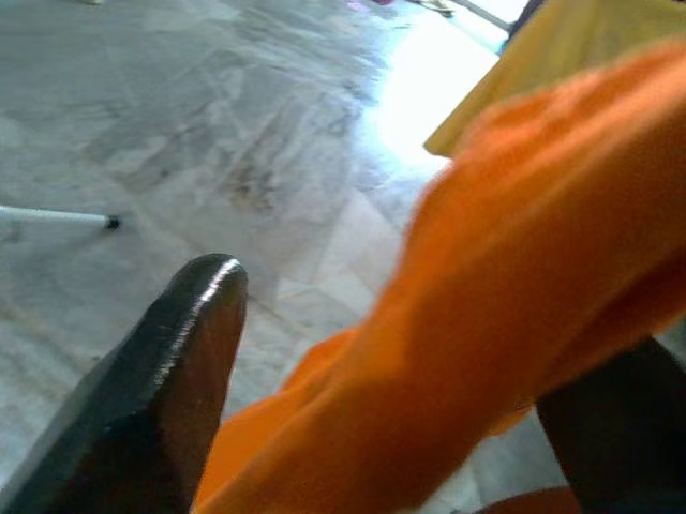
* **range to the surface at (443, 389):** 6.0cm
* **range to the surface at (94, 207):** 88.6cm
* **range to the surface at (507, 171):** 7.2cm
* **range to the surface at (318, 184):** 118.1cm
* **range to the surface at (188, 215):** 95.1cm
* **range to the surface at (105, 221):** 84.8cm
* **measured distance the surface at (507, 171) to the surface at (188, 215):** 96.0cm
